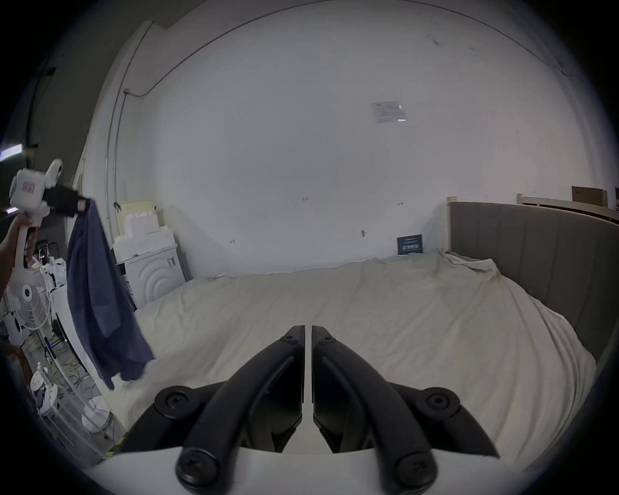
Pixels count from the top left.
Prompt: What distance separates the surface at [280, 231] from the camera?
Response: ~1.272 metres

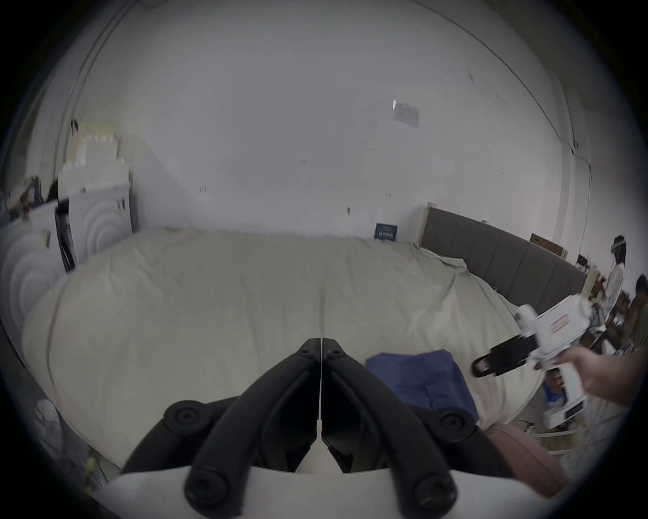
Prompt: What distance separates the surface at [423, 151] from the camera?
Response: ~1.154 metres

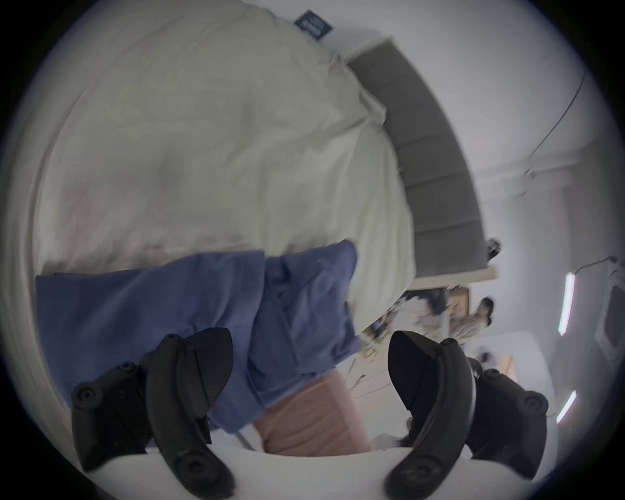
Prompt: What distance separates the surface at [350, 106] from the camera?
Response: ~0.488 metres

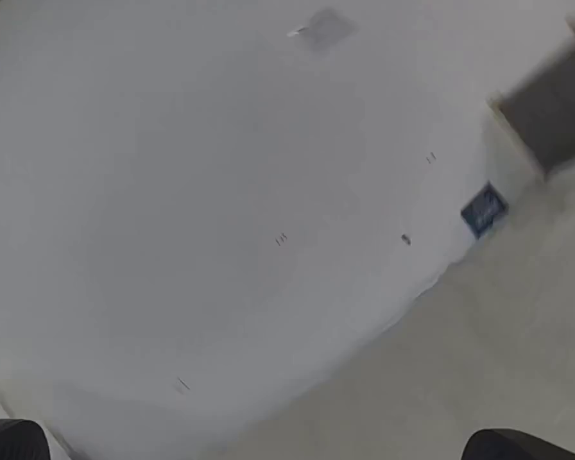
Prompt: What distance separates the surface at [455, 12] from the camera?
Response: ~1.301 metres

